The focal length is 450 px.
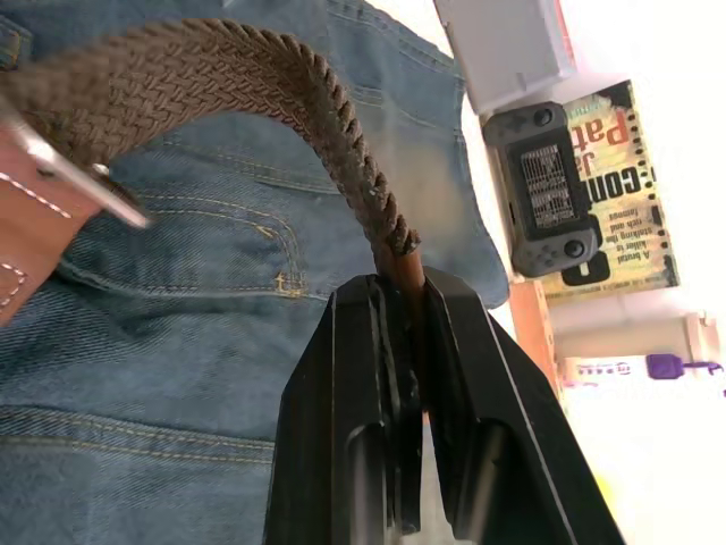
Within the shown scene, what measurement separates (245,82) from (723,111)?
647 millimetres

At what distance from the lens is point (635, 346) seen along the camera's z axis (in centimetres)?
51.5

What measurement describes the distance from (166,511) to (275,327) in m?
0.089

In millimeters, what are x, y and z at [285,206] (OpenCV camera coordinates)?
(-41, -34, 238)

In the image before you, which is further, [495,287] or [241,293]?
[495,287]

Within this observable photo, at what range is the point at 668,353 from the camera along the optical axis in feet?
1.611

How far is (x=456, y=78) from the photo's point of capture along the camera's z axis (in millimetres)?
501

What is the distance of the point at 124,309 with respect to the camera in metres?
0.164

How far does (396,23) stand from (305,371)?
0.415 meters

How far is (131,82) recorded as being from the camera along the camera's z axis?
9.5 cm

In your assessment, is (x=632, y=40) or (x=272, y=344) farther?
(x=632, y=40)

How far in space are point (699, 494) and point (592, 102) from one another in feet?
1.667

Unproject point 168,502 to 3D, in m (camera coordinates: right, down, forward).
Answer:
(-0.072, 0.087, 0.163)

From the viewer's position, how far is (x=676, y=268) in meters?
0.540

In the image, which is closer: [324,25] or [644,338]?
[324,25]

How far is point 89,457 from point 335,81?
14.3cm

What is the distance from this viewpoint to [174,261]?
185mm

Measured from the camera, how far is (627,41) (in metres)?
0.580

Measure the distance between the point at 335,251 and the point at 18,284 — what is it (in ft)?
0.567

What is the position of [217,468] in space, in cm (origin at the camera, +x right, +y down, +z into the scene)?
(-6.0, 8.2, 18.1)

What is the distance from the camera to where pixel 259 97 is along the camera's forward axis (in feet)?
0.350

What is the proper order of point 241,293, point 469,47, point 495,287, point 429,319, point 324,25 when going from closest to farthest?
point 429,319, point 241,293, point 324,25, point 495,287, point 469,47

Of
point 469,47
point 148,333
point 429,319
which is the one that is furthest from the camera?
point 469,47
